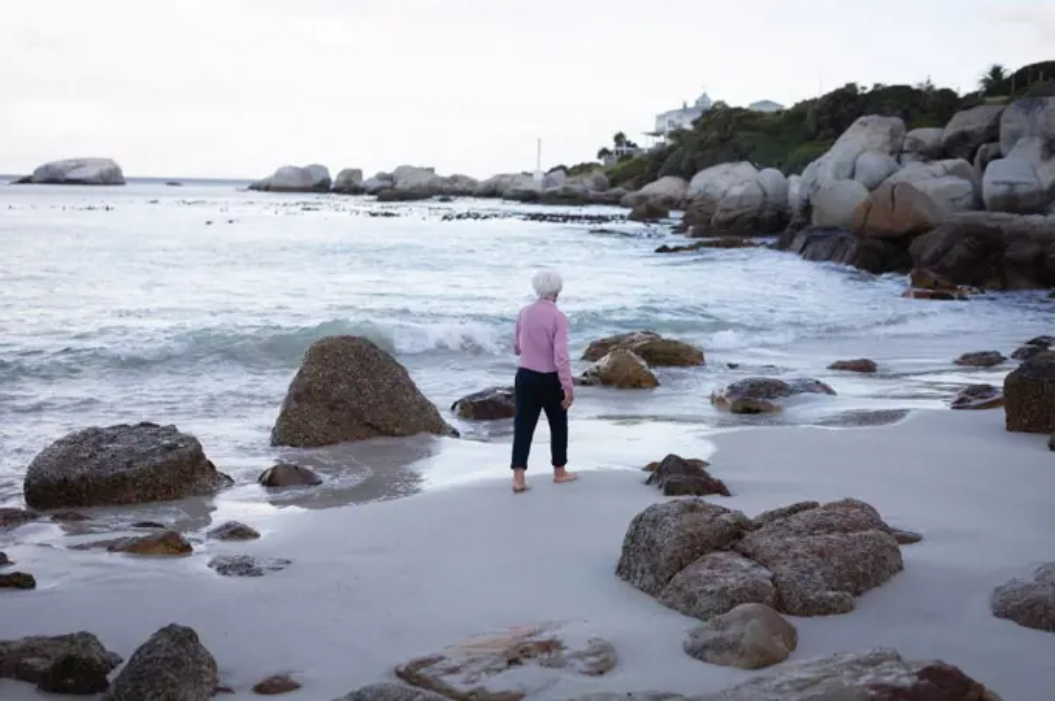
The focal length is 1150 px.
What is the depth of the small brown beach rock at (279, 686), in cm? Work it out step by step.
Edges: (252, 690), (300, 683)
Actual size ~ 18.2 cm
Size in the image = sqrt((300 - 252)**2 + (690 - 683)**2) = 49 px
Depth = focal length * actual size / size in the image = 1150 * 18.2 / 49 = 427.1 cm
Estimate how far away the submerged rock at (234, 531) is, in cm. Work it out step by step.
Edges: (207, 532), (259, 533)
Actual size ~ 29.8 cm
Size in the image = sqrt((259 - 207)**2 + (533 - 532)**2) = 52 px
Depth = focal length * actual size / size in the image = 1150 * 29.8 / 52 = 659.0 cm
